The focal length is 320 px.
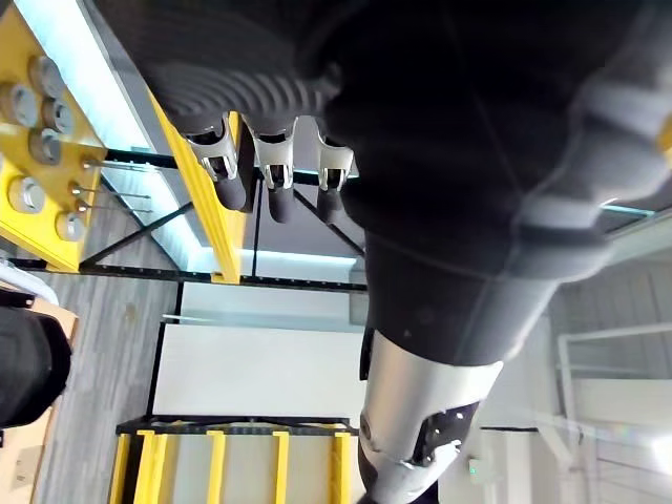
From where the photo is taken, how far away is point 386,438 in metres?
0.105

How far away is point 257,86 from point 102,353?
1947 mm

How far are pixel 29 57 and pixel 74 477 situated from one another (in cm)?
163.9

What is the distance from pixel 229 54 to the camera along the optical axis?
60mm

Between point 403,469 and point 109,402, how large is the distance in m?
2.087

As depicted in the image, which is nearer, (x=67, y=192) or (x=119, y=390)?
(x=67, y=192)

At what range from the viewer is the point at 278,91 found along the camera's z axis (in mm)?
70

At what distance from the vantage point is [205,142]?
0.121m

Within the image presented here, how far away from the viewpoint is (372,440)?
110 millimetres

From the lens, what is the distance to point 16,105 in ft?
2.289

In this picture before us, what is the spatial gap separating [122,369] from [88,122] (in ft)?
4.545

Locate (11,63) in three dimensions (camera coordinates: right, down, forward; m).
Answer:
(-0.719, -0.430, 0.672)

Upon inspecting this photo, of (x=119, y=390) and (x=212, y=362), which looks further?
(x=212, y=362)

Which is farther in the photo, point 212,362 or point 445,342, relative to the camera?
point 212,362

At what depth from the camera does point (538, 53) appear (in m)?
0.040

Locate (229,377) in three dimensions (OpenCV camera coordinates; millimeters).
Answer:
(-835, 833, 2325)

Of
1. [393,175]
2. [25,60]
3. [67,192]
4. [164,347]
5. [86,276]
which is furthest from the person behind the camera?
[164,347]

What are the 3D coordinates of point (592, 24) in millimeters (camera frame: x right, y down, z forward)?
(29, -28, 37)

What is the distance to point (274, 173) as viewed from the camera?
166 mm

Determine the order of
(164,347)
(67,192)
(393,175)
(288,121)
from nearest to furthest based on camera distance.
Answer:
(393,175)
(288,121)
(67,192)
(164,347)

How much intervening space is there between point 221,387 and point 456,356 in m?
2.563

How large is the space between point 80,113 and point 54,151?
158mm

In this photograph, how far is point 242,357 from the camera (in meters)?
2.379
